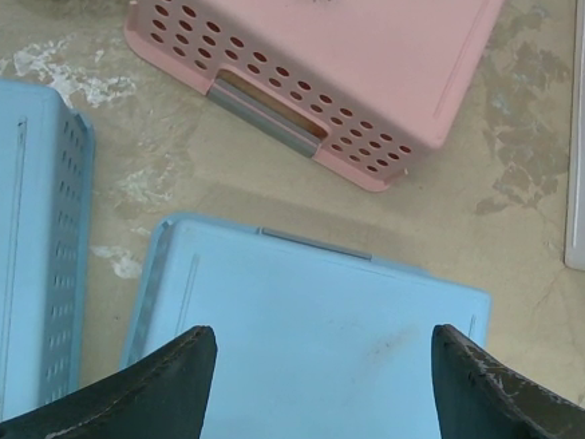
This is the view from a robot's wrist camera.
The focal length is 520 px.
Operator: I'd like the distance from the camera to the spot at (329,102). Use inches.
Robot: 12.3 in
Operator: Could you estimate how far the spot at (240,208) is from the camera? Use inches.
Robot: 13.9 in
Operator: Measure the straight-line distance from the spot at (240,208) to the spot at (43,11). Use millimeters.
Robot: 164 mm
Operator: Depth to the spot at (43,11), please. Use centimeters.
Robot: 33.5 cm
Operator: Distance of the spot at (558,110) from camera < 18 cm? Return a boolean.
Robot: false
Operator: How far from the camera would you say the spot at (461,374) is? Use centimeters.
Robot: 10.7 cm
